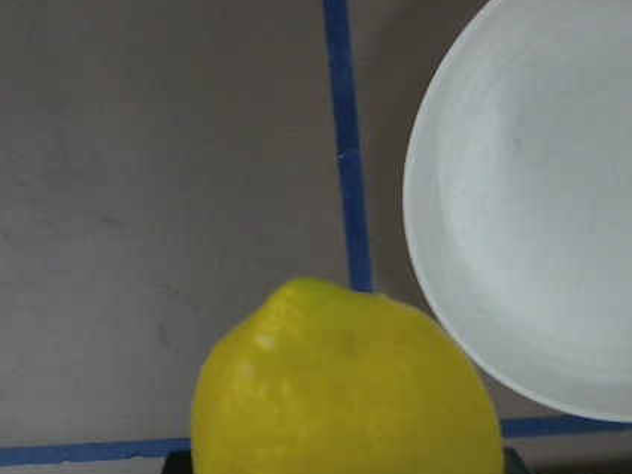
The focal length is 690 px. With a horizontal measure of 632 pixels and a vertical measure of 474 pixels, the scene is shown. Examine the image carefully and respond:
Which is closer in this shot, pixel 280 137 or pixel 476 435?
pixel 476 435

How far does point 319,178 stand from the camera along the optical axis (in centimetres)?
30.0

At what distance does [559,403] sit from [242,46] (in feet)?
0.655

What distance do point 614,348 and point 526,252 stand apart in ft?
0.195

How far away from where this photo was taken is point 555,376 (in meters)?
0.304

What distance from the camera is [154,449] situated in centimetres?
33.4

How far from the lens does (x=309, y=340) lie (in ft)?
0.409

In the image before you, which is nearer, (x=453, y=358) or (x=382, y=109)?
(x=453, y=358)

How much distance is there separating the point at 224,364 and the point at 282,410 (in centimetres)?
1.9

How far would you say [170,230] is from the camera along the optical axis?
1.005 feet

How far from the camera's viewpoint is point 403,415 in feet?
0.385

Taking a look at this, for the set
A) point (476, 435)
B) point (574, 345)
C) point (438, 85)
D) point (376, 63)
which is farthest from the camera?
point (574, 345)

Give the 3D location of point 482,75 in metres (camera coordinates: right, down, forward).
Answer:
(0.066, -0.065, 0.280)

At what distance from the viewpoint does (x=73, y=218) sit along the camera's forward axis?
30.5 cm

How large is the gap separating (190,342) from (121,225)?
0.062 meters

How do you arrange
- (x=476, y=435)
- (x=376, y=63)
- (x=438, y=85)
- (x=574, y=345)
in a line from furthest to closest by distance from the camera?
(x=574, y=345), (x=376, y=63), (x=438, y=85), (x=476, y=435)

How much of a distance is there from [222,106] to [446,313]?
127 millimetres

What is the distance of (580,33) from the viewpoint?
279mm

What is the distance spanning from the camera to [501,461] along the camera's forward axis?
137 millimetres

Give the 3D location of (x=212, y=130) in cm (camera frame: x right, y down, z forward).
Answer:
(-4.4, -4.6, 29.5)

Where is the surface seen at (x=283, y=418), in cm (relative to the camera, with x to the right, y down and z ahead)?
(-0.5, 3.1, 11.8)

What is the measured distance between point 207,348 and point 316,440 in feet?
0.695

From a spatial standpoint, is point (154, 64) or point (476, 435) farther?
point (154, 64)
